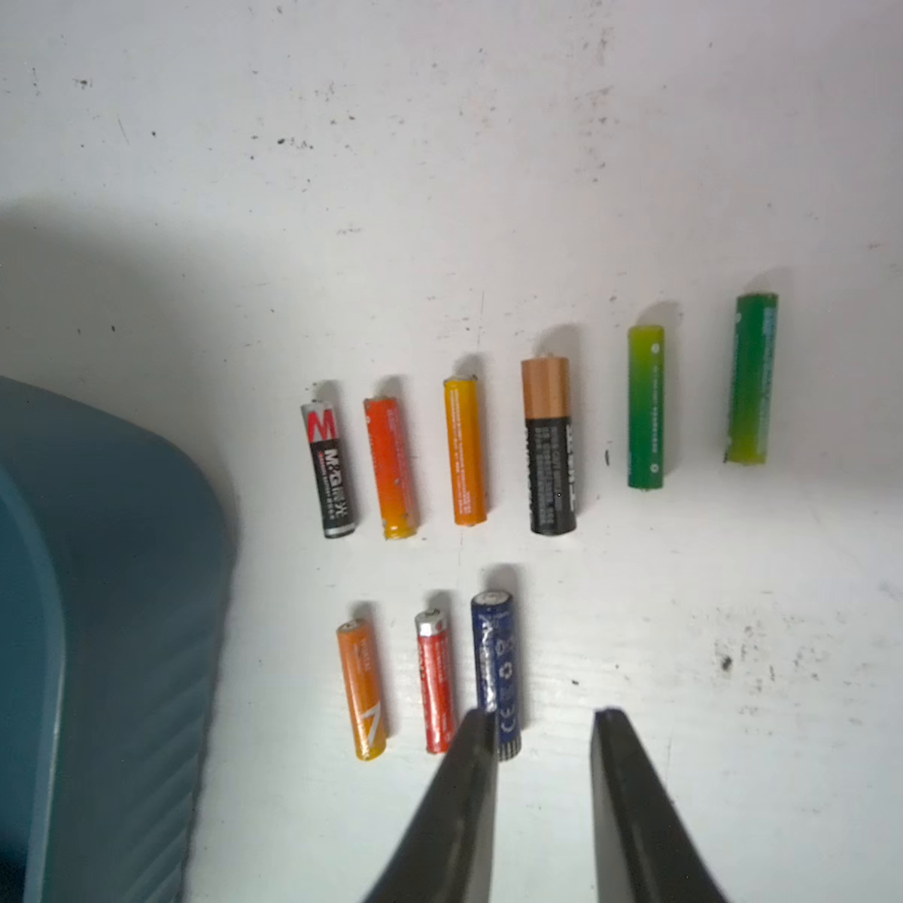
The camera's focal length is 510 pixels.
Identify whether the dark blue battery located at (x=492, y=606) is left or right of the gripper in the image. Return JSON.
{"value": "left"}
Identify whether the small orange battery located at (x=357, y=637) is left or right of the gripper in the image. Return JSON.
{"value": "left"}
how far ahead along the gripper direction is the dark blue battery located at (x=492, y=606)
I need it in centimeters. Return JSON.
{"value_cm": 5.7}
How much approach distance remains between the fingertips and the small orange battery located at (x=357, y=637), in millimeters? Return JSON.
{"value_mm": 63}
